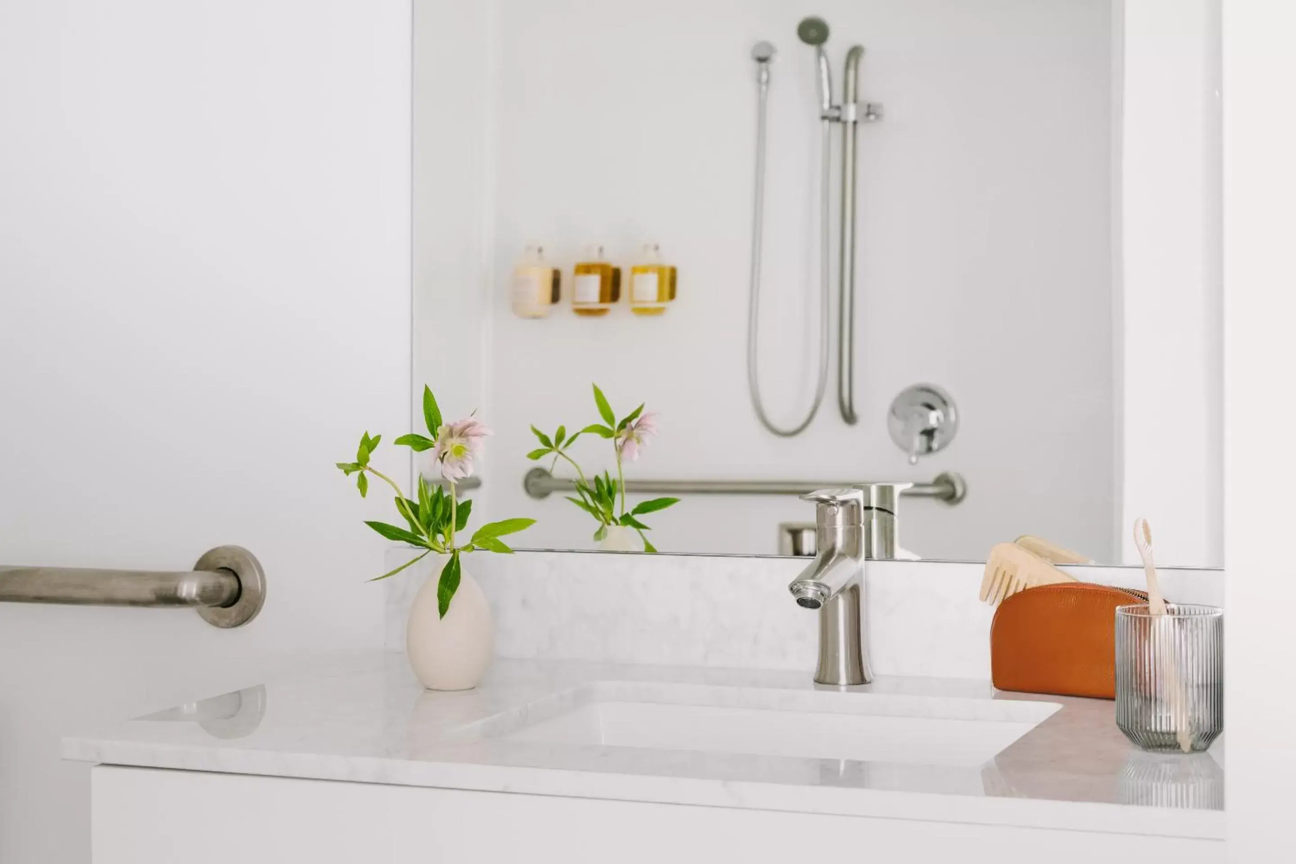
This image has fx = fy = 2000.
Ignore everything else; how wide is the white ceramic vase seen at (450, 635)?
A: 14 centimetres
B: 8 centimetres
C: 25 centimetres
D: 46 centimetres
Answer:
B
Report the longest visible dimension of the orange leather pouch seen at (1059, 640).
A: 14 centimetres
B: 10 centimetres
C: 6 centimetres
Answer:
A
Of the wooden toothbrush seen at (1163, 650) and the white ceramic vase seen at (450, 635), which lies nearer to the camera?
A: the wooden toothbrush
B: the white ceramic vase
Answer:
A
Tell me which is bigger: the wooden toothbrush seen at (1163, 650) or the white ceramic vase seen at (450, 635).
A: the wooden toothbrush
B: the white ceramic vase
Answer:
A
